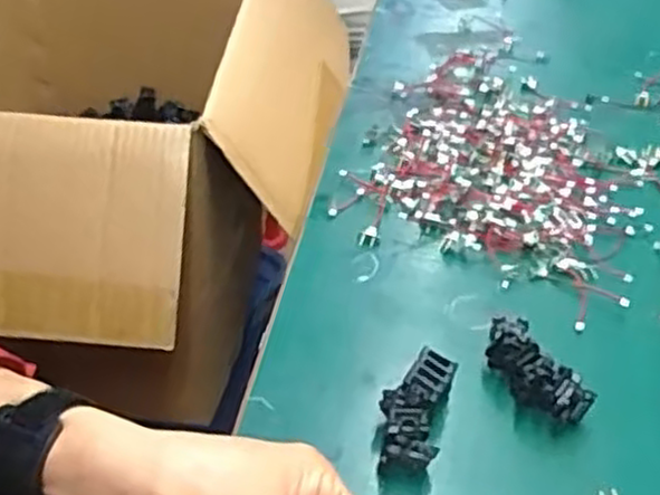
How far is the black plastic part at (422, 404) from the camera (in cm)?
41.3
